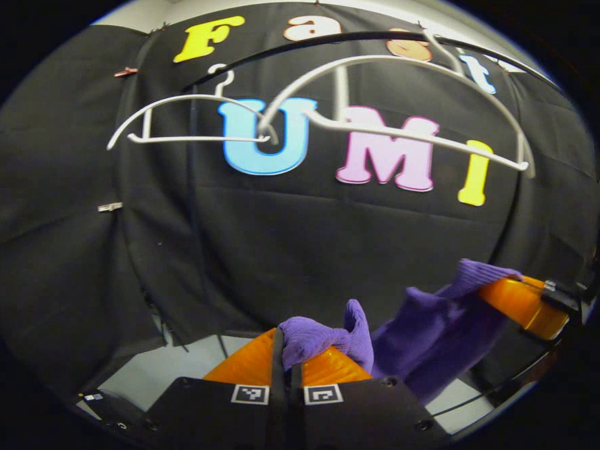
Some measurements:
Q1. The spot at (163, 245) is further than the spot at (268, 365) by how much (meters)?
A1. 0.713

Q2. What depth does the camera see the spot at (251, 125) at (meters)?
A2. 0.627

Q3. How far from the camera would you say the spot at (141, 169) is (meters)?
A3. 0.681

